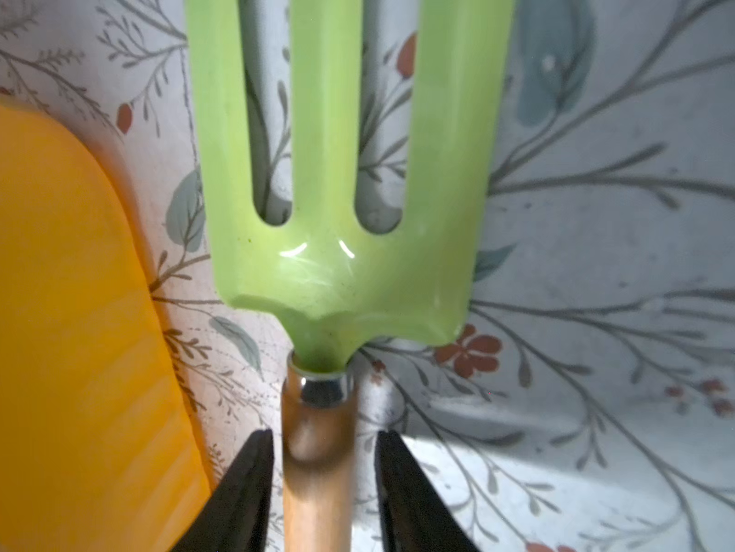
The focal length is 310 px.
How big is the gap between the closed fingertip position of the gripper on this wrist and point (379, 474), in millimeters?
16

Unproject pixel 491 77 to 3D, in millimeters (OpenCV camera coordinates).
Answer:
(23, -35, 63)

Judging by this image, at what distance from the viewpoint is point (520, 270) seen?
7.8cm

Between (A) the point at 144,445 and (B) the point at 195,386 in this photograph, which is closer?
(A) the point at 144,445

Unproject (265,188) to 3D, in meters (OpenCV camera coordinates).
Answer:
(-0.029, -0.023, 0.083)

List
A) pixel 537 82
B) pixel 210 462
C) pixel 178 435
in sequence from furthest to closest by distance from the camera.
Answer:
pixel 210 462, pixel 178 435, pixel 537 82

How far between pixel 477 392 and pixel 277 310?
6.1 centimetres

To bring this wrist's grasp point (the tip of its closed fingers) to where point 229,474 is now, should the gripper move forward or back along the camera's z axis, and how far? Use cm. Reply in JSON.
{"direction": "back", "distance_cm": 2.4}

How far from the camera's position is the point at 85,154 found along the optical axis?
0.082 metres

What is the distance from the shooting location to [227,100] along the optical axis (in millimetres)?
73

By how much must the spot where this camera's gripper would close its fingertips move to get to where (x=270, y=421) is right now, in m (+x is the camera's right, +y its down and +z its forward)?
(-0.026, 0.003, 0.021)

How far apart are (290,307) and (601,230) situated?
74mm

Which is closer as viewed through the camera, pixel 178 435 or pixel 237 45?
pixel 237 45

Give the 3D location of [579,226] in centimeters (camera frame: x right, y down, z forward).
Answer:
(4.4, -1.0, 7.2)

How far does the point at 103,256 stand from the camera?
0.273ft

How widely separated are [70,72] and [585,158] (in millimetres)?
139

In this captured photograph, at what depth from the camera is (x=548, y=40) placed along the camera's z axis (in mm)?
62

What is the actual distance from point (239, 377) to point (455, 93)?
0.351ft

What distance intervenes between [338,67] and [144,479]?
5.14 inches

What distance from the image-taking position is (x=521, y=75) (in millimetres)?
65

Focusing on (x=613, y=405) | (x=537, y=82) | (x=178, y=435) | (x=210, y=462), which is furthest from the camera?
(x=210, y=462)

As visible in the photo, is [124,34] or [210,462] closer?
[124,34]

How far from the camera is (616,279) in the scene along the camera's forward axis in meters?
0.075

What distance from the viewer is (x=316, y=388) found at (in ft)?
0.262

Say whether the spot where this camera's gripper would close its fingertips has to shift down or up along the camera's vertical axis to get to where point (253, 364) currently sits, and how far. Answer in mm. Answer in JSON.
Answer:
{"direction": "up", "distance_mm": 20}

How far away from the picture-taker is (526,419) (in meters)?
0.092

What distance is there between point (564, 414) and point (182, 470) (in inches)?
5.26
